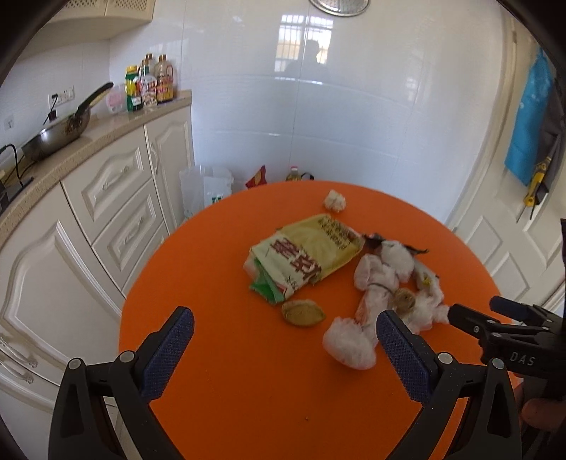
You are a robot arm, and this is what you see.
Depth reading at the spot at pixel [414, 168]?

about 124.3 cm

I want to know how far the spot at pixel [393, 174] is from the spot at pixel [414, 168].

about 16.6 cm

So which is further, the spot at pixel [330, 111] or the spot at pixel [395, 180]?

the spot at pixel [395, 180]

Tell me how far into the scene the spot at pixel [220, 138] sits, measured from the camera.

about 113.0 cm

How far away from the viewer does the spot at pixel [393, 174] sit?

about 128.8 cm

